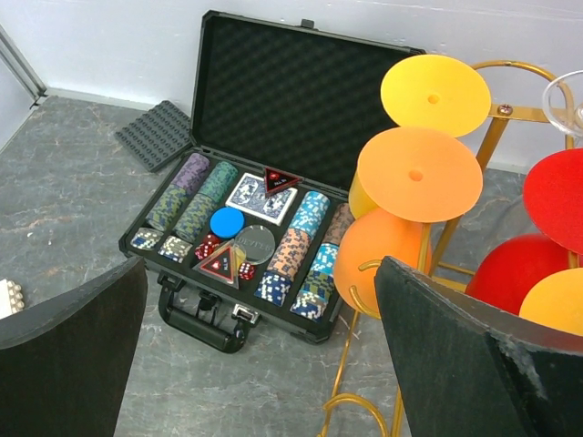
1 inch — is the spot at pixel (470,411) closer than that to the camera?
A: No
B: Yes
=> A
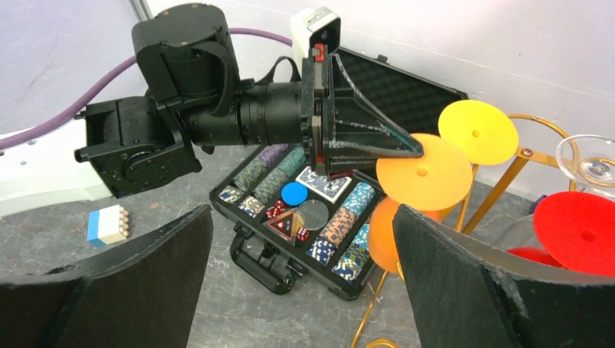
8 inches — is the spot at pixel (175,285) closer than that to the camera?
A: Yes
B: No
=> A
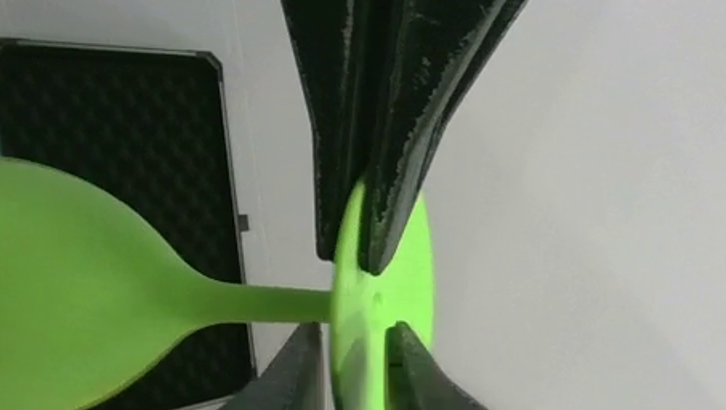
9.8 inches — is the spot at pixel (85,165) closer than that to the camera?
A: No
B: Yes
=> A
